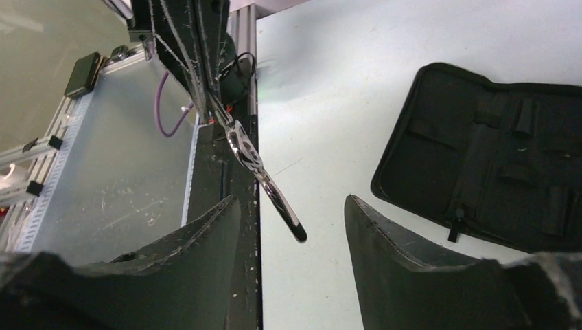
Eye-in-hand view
Depth of the case @ (480, 170) from the viewer? Give it in inches. Round it. Answer in JSON.
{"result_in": 14}

Which way should I jog the tool to line it up with the case @ (480, 170), left or right? Answer in JSON.
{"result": "right"}

